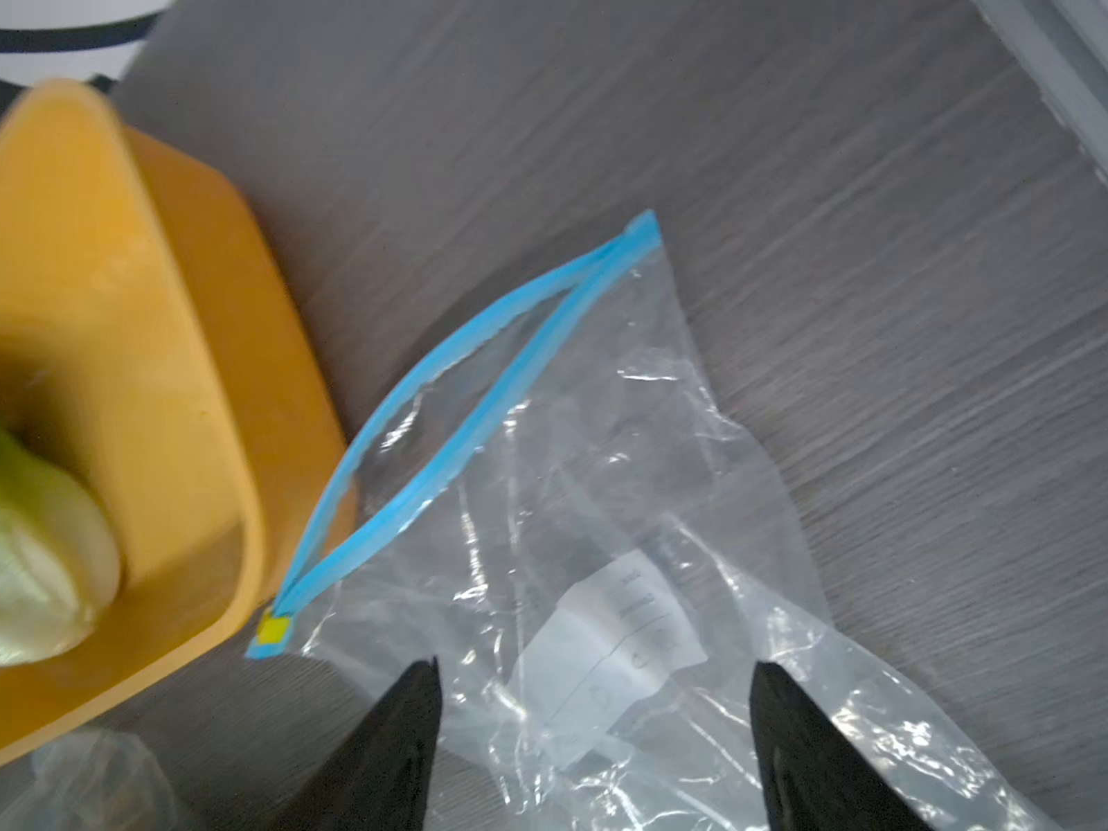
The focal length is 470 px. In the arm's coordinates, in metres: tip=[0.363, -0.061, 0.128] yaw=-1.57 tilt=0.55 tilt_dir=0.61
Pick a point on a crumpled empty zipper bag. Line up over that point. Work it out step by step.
Crumpled empty zipper bag: pixel (615, 504)
Spot straight below the gripper: (693, 548)
Gap right in the picture ≈ -0.035 m
Gap up in the picture ≈ 0.014 m
Picture right, in the arm's axes = (cos(yaw), sin(yaw)) = (cos(-1.57), sin(-1.57)) = (0.001, -1.000)
Picture up, in the arm's axes = (-sin(yaw), cos(yaw)) = (1.000, 0.001)
Move = gap right × picture right + gap up × picture up = -0.035 × (0.001, -1.000) + 0.014 × (1.000, 0.001) = (0.014, 0.035) m
New position = tip + move = (0.363, -0.061) + (0.014, 0.035) = (0.377, -0.026) m
Length of the move = √(0.014² + 0.035²) = 0.038 m
Lined up before the move (within 0.02 m)? 0.038 ≥ 0.02, so no
